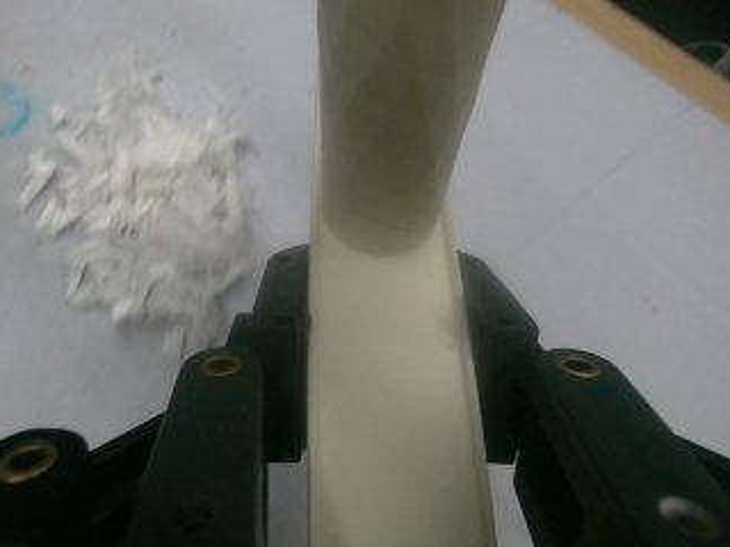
pixel (480, 356) z-depth = 0.083 metres
pixel (220, 233) distance from viewpoint = 0.224 metres
closest between pixel (566, 315) and pixel (103, 402) = Pixel (103, 402)
pixel (44, 390) z distance from camera = 0.174 metres
measured depth of pixel (5, 361) = 0.175 metres
sensor-to-pixel (153, 322) distance = 0.196 metres
